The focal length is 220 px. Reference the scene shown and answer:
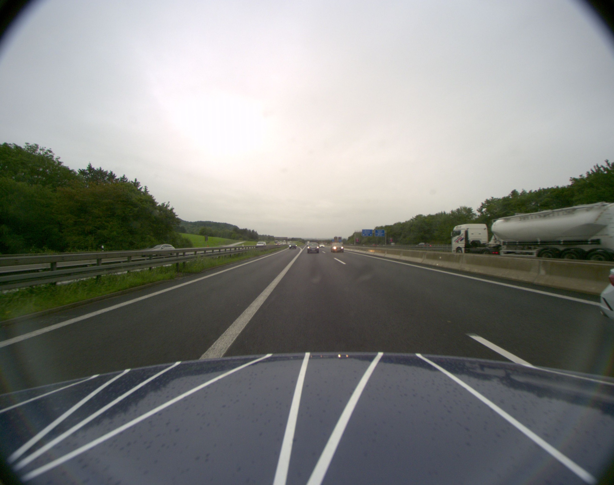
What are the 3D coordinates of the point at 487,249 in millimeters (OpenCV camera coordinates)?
(16927, 486, 20326)

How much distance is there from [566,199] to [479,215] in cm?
2056

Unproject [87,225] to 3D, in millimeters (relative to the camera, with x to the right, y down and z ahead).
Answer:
(-26853, -2361, 26226)

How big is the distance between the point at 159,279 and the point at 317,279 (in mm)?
7022

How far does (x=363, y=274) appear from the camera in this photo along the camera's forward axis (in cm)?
1079

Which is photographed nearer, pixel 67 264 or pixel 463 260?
pixel 67 264

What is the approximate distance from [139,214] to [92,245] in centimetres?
657

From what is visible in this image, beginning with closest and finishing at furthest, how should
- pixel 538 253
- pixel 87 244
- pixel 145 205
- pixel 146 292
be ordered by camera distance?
pixel 146 292, pixel 538 253, pixel 87 244, pixel 145 205

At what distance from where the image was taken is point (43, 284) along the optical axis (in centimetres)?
573

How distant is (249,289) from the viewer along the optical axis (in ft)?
26.2

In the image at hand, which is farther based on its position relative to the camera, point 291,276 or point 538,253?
point 538,253

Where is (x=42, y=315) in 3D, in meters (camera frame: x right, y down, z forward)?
(-6.43, 1.70, 5.22)

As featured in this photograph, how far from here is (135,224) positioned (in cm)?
3010

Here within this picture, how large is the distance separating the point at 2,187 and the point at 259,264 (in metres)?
33.4

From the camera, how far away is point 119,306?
20.3ft

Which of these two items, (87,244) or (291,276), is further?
(87,244)

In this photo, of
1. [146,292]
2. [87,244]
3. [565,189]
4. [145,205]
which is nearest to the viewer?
[146,292]

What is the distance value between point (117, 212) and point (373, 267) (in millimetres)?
32246

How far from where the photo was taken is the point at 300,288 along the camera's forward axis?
7.96 metres

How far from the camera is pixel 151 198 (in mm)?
31282

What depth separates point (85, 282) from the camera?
6.74 metres

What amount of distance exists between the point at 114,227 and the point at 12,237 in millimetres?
11612

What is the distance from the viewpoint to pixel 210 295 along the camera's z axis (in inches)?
283
